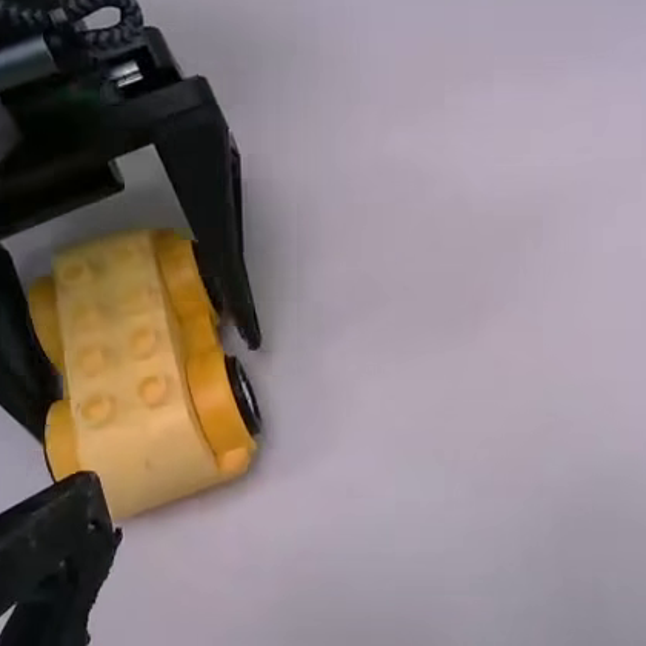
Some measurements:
**Still short of the upright yellow car after the jaws advance 10 cm straight ahead? (Y/N)**
N

**Left or right of the gripper: the upright yellow car?**
left

